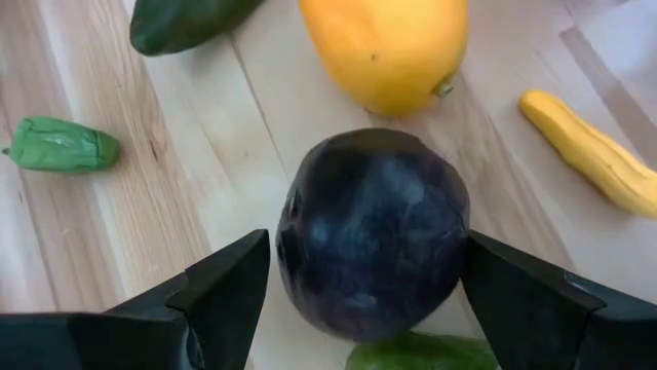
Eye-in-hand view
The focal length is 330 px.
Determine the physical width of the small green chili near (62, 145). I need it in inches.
0.9 inches

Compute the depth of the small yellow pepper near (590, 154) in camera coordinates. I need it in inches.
4.9 inches

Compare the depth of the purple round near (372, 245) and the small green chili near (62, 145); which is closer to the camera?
the purple round

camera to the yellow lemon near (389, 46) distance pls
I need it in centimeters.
10.0 centimeters

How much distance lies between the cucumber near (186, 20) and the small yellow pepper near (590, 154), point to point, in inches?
6.7 inches

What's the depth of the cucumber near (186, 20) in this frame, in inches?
5.5 inches

